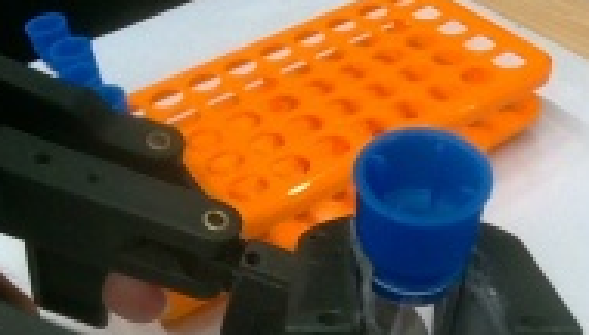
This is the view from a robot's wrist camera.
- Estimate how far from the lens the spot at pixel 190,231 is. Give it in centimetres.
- Roughly 12.8 centimetres.
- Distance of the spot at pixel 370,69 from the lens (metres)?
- 0.360 metres, roughly.
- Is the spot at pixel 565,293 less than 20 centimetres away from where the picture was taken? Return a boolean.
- false
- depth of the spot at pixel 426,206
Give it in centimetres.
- It's about 7.2 centimetres away.
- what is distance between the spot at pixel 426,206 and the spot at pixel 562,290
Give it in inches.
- I get 9.9 inches.
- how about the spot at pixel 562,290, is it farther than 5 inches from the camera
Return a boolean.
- true
